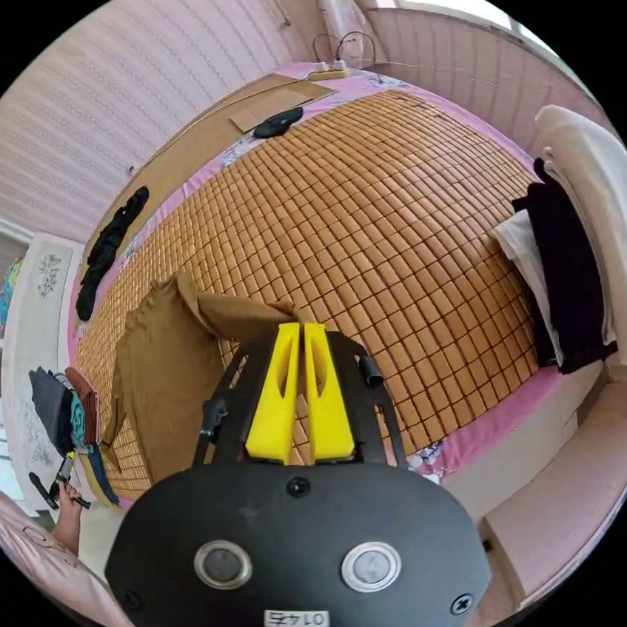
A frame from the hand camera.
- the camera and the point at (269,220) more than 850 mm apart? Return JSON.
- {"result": false}
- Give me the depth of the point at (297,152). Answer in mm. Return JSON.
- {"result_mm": 458}
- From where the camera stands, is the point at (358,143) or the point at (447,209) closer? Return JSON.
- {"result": "point at (447,209)"}
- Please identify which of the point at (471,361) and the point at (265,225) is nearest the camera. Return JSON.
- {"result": "point at (471,361)"}
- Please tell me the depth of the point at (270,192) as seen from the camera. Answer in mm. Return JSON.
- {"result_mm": 441}
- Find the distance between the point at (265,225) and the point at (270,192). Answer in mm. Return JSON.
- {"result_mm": 102}
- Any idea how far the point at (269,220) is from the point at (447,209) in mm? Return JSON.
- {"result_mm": 354}
